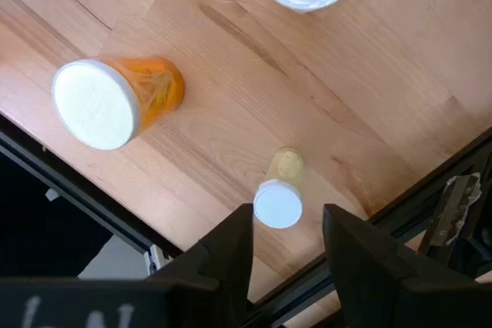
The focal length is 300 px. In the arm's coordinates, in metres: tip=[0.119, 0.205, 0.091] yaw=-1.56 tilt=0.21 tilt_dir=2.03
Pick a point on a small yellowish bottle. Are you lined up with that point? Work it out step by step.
Small yellowish bottle: pixel (279, 197)
Spot straight below the gripper: (308, 129)
Offset right in the image ~ -0.010 m
Offset up in the image ~ -0.016 m
Image right, in the arm's axes = (cos(yaw), sin(yaw)) = (cos(-1.56), sin(-1.56)) = (0.011, -1.000)
Image up, in the arm's axes = (-sin(yaw), cos(yaw)) = (1.000, 0.011)
Move = offset right * image right + offset up * image up = -0.010 * (0.011, -1.000) + (-0.016) * (1.000, 0.011) = (-0.016, 0.010) m
Target = tip + move = (0.119, 0.205) + (-0.016, 0.010) = (0.103, 0.215) m
Length of the move = sqrt((-0.016)**2 + 0.010**2) = 0.019 m
Lined up (within 0.02 m)? 0.019 < 0.02, so yes
